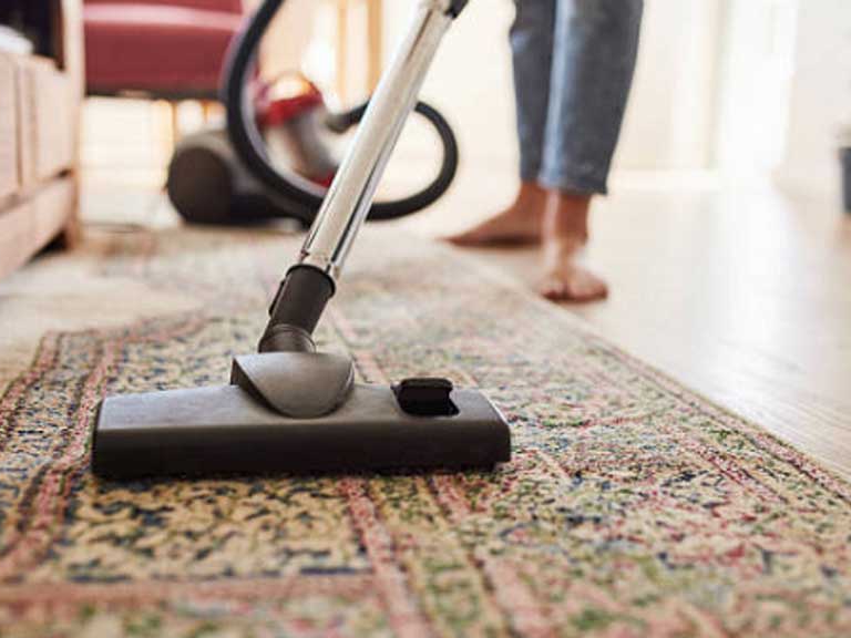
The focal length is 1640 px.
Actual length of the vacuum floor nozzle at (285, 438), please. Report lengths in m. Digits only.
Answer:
0.290
